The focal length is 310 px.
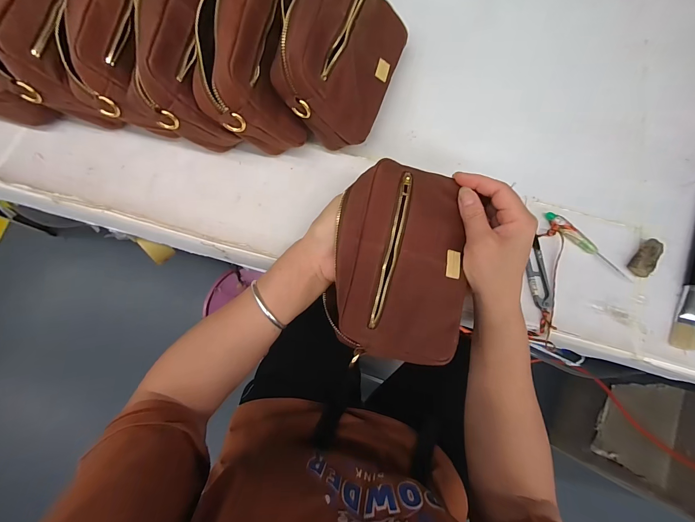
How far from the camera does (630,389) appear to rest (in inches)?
33.27

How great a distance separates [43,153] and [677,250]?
796 mm

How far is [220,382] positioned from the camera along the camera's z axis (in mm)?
310

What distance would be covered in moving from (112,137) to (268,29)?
243 millimetres

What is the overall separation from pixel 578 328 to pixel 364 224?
273 mm

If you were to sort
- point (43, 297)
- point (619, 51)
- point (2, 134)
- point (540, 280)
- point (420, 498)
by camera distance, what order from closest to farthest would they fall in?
point (420, 498) < point (540, 280) < point (2, 134) < point (619, 51) < point (43, 297)

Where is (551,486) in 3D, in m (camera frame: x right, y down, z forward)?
(0.204, 0.225, 0.311)

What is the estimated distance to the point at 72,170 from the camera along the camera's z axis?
0.38m

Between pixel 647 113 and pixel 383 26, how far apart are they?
0.39m

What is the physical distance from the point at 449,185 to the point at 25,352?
1.91 meters

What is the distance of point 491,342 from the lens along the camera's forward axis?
0.30 meters

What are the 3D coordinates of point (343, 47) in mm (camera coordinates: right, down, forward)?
(-5, -218, 318)

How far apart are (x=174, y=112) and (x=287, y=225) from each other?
0.523 ft

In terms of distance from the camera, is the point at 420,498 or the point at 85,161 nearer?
the point at 420,498

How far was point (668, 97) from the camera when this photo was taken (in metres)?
0.44

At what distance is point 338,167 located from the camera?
39.0cm

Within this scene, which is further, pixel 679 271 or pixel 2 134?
pixel 2 134

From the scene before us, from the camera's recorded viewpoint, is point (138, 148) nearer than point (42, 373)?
Yes

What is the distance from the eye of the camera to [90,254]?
1.39 meters

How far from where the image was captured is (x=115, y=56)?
31.4 cm

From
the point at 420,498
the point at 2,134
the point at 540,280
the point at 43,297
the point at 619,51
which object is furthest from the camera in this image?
the point at 43,297

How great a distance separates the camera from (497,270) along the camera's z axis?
0.28m

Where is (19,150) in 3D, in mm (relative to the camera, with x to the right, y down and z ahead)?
(-413, -139, 392)
